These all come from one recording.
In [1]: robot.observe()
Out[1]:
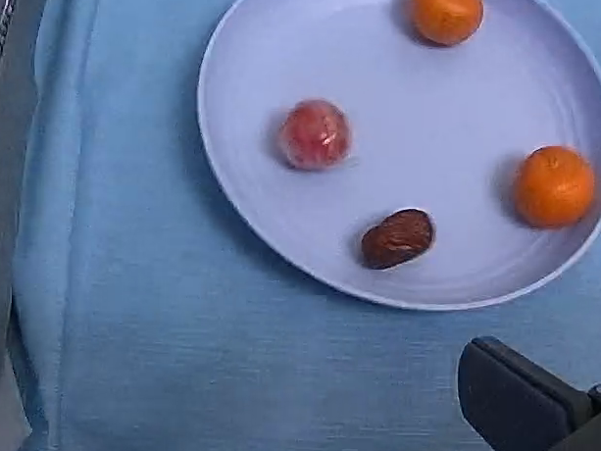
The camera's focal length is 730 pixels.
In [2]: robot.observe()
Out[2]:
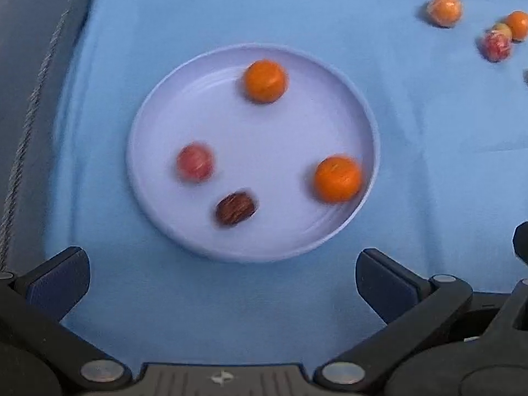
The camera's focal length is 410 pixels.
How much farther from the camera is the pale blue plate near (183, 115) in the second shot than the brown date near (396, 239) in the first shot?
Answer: 6.7 centimeters
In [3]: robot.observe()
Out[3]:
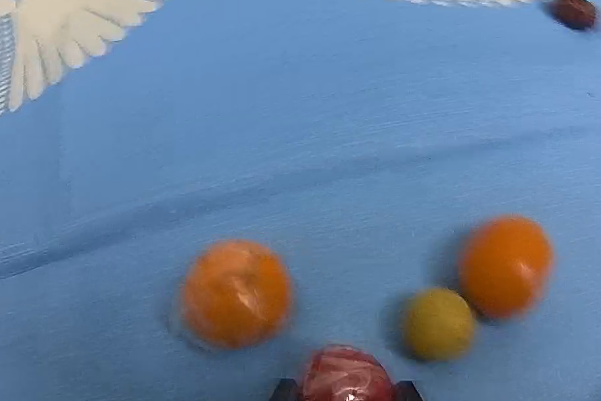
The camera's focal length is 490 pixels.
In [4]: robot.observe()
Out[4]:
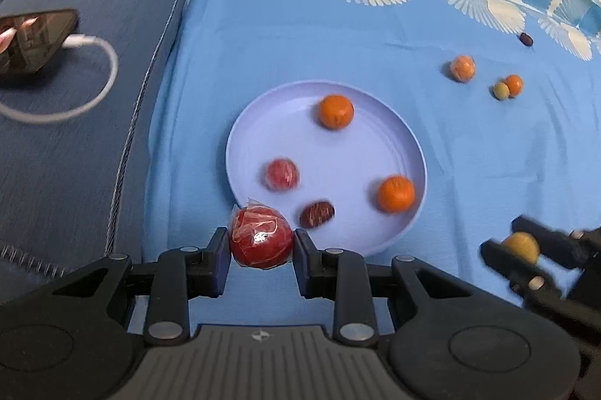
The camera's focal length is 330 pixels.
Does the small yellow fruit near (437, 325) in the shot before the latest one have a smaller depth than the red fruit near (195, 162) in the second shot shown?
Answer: yes
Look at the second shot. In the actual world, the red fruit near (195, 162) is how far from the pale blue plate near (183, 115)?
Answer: 6.0 centimeters
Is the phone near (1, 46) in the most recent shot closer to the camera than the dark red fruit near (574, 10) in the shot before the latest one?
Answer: yes
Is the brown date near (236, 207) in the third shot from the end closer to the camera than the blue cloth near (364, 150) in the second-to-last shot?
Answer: no
